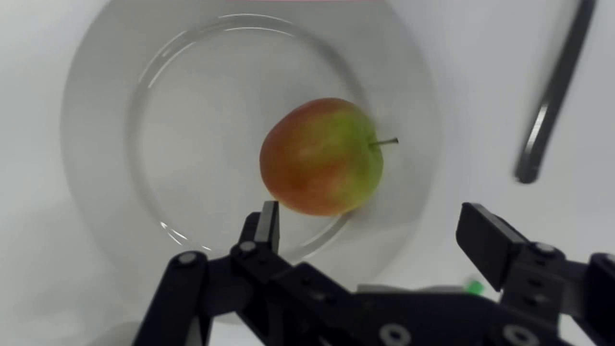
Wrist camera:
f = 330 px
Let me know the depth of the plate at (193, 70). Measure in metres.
0.232 m.
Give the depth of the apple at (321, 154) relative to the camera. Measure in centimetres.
18.0 cm.
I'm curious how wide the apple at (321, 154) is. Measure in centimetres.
6.9 cm.
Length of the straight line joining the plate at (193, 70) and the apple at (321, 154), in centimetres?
11.9 cm.
